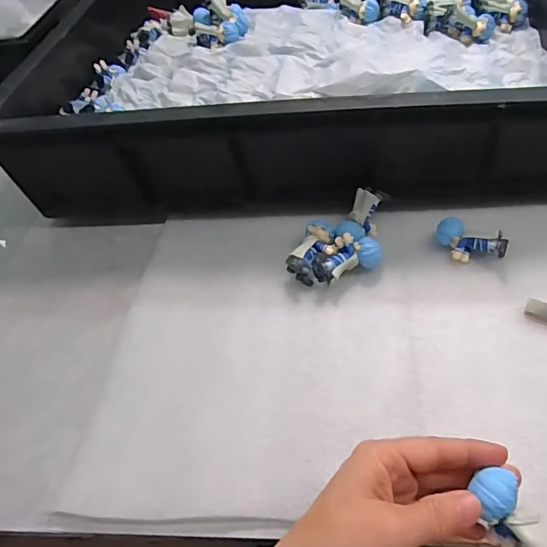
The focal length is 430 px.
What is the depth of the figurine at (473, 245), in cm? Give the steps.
Opposite edges: (435, 233), (505, 254)
Real span ≈ 6.6 cm
Span in the image = √((505 − 435)² + (254 − 233)²) = 73 px
Depth = focal length × real span / span in the image = 430 × 6.6 / 73 = 38.9 cm
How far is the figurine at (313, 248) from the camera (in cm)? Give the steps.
Opposite edges: (324, 220), (298, 281)
Real span ≈ 6.0 cm
Span in the image = √((324 − 298)² + (281 − 220)²) = 66 px
Depth = focal length × real span / span in the image = 430 × 6.0 / 66 = 39.1 cm
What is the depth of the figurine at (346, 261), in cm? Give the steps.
Opposite edges: (311, 268), (381, 245)
Real span ≈ 6.6 cm
Span in the image = √((381 − 311)² + (268 − 245)²) = 74 px
Depth = focal length × real span / span in the image = 430 × 6.6 / 74 = 38.4 cm
